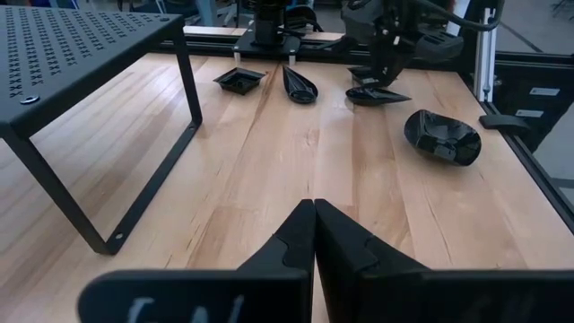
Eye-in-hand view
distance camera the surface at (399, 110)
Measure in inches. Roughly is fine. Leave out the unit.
17
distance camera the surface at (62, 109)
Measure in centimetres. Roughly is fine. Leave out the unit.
18
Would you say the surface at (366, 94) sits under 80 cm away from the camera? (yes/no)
Yes
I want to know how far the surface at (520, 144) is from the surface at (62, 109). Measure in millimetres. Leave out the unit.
479
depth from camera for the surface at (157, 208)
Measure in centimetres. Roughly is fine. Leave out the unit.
29
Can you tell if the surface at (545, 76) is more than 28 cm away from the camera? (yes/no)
Yes
